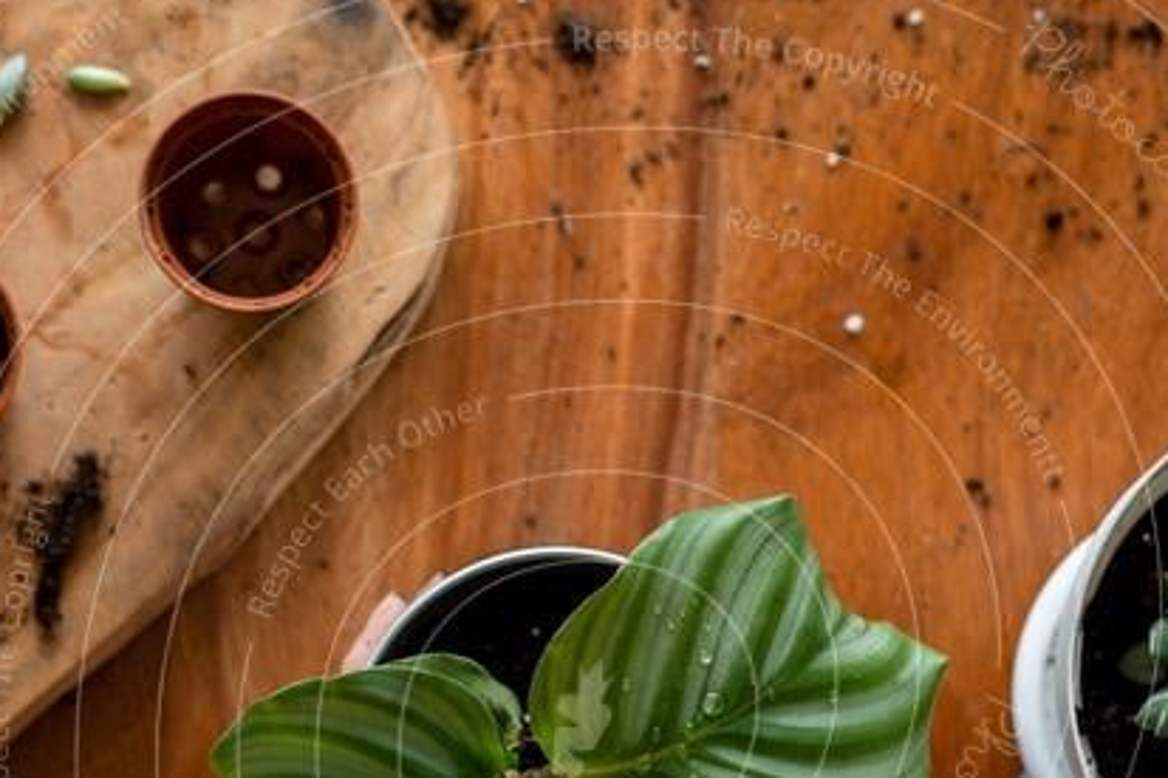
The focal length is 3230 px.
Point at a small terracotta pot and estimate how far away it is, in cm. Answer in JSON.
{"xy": [250, 202], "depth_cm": 94.5}
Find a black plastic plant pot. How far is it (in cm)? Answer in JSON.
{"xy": [510, 652], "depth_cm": 89.7}
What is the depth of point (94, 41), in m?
0.944
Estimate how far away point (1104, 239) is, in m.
0.972
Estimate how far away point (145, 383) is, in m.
0.943
